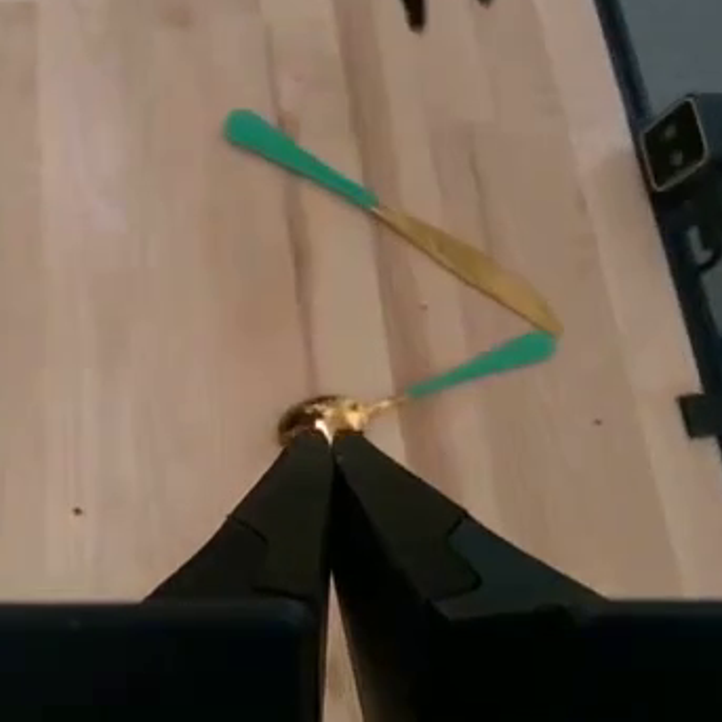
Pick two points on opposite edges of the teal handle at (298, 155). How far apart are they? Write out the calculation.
True size ≈ 9.7 cm
Opposite edges: (228, 120), (373, 194)
Size in the image = √((373 − 228)² + (194 − 120)²) = 163 px
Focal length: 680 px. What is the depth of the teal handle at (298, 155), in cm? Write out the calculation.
Depth = focal length × true size ÷ size in the image = 680 × 9.7 ÷ 163 = 40.5 cm
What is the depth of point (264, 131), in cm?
40.8
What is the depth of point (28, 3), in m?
0.42
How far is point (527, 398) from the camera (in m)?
0.38
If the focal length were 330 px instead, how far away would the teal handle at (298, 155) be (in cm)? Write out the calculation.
Depth = focal length × true size ÷ size in the image = 330 × 9.7 ÷ 163 = 19.6 cm
